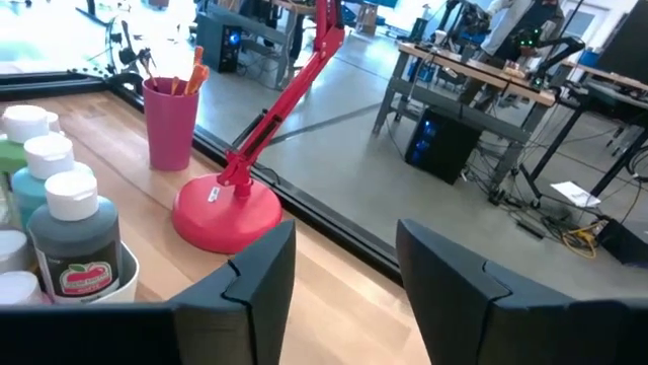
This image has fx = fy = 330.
Checking: how far is the spot at pixel (27, 236) from my camera right now?
=> 0.25 m
Distance between the spot at pixel (29, 25) and the spot at pixel (27, 236) please
=> 4.10 m
What's the length of the vector from the spot at pixel (44, 26) to the spot at pixel (620, 39)?
=> 4.74 m
What's the range from the camera to the spot at pixel (44, 26)?
=> 3.16 m
Work out which of the spot at pixel (631, 26) and the spot at pixel (196, 295) is closer to the camera.
=> The spot at pixel (196, 295)
How much distance separates the camera from the spot at pixel (509, 160)?
=> 2.66 m
The spot at pixel (29, 25) — depth?
=> 3.09 m
